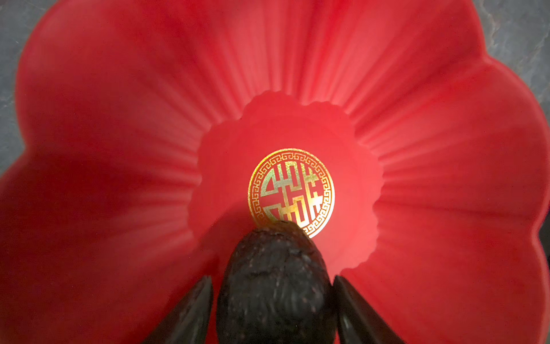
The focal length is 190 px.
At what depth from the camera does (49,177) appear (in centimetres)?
7.9

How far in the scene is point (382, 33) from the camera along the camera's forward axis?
0.371ft

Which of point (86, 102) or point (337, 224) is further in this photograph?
point (337, 224)

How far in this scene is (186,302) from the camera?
0.241ft

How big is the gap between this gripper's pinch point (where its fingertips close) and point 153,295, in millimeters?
65

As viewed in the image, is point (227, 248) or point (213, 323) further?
point (227, 248)

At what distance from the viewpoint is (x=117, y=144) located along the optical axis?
9.7 cm

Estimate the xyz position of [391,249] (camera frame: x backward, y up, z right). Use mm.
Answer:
(-130, -47, 80)

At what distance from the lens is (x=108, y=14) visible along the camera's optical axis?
3.27 inches

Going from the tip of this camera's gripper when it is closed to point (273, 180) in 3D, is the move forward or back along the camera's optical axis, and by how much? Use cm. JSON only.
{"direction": "forward", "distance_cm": 3.7}

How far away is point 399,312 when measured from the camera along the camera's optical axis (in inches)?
4.59

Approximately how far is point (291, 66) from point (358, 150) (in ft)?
0.233

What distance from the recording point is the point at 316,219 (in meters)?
0.132

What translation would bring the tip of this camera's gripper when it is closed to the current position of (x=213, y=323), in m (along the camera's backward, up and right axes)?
(-0.004, -0.020, -0.030)

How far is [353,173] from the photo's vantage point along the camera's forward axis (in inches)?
5.41

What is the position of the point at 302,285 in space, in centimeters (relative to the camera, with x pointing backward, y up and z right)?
(-7.5, -4.0, 1.1)

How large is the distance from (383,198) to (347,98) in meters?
0.071

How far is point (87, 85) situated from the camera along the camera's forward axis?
0.283ft

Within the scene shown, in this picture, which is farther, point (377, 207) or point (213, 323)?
point (377, 207)

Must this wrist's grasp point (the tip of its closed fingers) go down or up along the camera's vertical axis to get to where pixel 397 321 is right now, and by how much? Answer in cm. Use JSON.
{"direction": "down", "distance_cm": 3.1}

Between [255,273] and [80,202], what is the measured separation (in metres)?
0.086

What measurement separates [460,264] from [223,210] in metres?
0.145

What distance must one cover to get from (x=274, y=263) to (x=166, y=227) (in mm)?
75

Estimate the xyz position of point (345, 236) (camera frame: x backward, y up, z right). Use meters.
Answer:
(-0.133, -0.040, 0.050)

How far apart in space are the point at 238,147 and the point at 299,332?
9.9 cm
